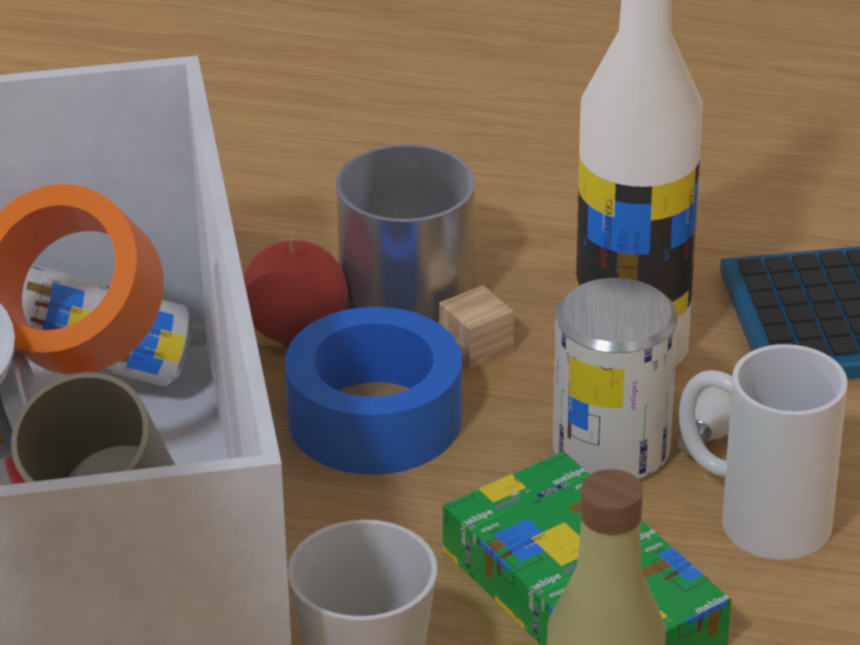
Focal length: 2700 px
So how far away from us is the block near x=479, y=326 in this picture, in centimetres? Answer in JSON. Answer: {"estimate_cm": 175}
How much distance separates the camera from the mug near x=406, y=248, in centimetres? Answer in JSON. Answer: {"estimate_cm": 175}
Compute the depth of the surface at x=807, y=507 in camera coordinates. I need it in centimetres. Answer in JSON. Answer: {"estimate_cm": 160}
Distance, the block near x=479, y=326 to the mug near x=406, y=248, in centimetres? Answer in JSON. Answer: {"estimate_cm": 7}
